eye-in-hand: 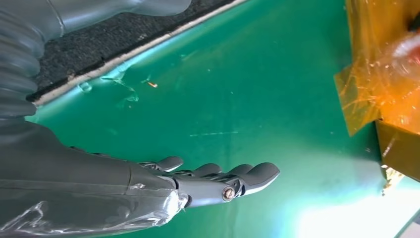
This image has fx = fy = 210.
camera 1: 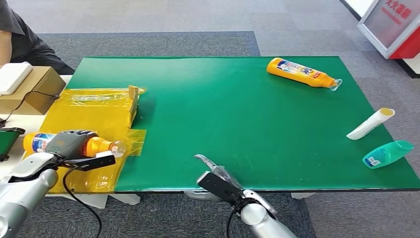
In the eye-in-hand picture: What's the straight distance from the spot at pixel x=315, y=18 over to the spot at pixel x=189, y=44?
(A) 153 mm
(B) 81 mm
A

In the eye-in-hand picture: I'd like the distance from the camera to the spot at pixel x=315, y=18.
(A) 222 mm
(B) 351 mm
A

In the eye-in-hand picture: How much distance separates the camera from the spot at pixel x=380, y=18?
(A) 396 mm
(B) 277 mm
B

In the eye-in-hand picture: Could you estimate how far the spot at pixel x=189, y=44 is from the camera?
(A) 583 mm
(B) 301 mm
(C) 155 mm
C

